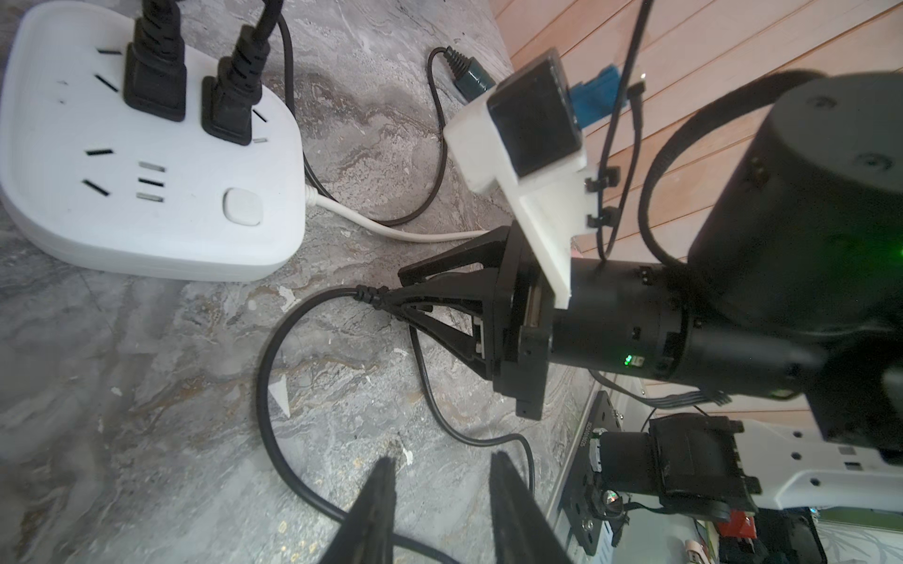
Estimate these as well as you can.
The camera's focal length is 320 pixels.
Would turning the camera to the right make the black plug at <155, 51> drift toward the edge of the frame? yes
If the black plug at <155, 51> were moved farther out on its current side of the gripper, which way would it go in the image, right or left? left
